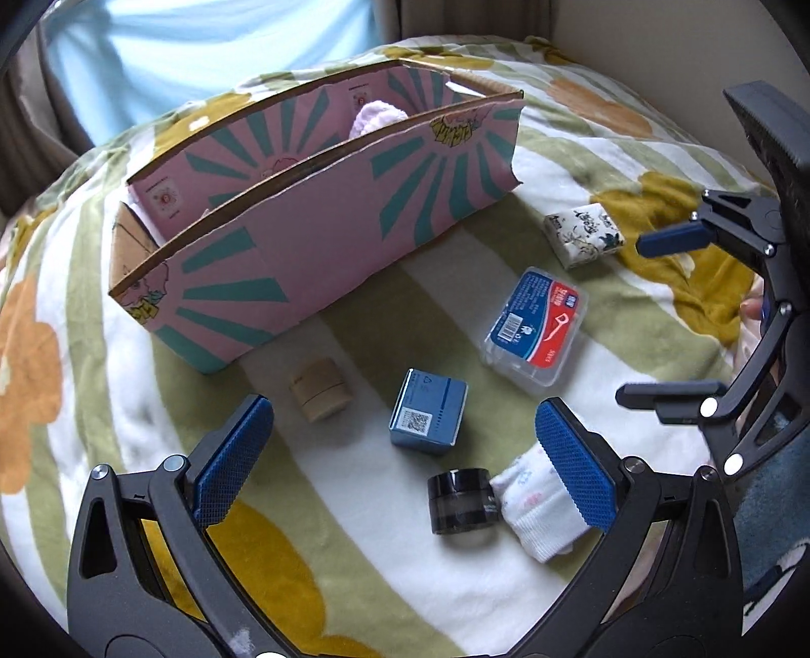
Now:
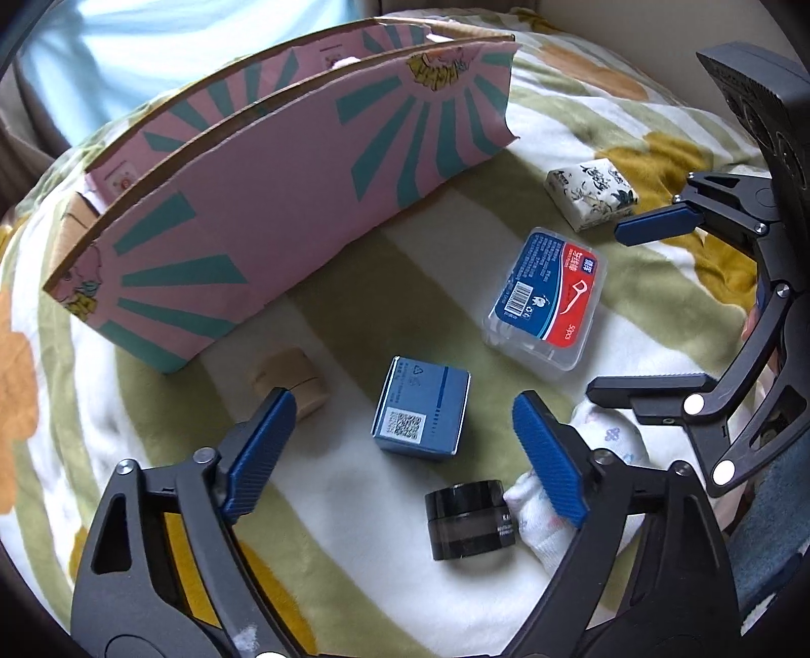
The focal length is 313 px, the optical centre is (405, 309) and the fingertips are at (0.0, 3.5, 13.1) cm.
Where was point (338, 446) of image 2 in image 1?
[358, 439]
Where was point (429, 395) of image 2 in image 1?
[435, 400]
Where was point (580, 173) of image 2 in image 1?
[573, 218]
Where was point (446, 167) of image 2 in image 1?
[457, 211]
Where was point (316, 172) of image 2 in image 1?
[351, 216]
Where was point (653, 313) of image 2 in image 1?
[629, 341]
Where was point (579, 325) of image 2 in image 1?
[558, 350]
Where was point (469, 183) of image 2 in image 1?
[477, 223]
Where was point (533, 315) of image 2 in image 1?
[521, 341]
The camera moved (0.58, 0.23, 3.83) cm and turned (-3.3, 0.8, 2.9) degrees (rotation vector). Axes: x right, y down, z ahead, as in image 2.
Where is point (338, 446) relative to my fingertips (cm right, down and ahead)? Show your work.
Match in image 1: (358, 439)
Lens distortion: small
With the camera's turn undone = (358, 439) rotated by (3.3, -0.8, -2.9) degrees = (361, 421)
Parallax in y = 421 - 446 = -25 px
Pixels from centre = 421 - 309 = 112 px
Depth = (focal length * move down - pixels from centre * move ahead) / parallax = (313 * 0.23 - 112 * 3.83) / (-25) = (71.99 - 428.96) / (-25) = -356.97 / (-25) = 14.3 cm
Right of the camera ≈ -3.3 cm
Down from the camera ≈ 6.8 cm
Offset = (right, down, depth) - fingertips = (-3.3, 6.8, 14.3) - (0.0, 3.5, 13.1) = (-3.3, 3.3, 1.2) cm
Between the fingers? no
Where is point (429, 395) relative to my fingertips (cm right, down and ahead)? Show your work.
Match in image 1: (435, 400)
Lens distortion: too large to triangulate
Depth ≈ 12.3 cm
Right of the camera = (x - centre x) * depth / focal length = (429 - 405) * 12.3 / 313 = 0.9 cm
Down from the camera = (y - centre y) * depth / focal length = (395 - 309) * 12.3 / 313 = 3.4 cm
Offset = (right, down, depth) - fingertips = (0.9, 3.4, 12.3) - (0.0, 3.5, 13.1) = (0.9, -0.1, -0.8) cm
Between the fingers? yes
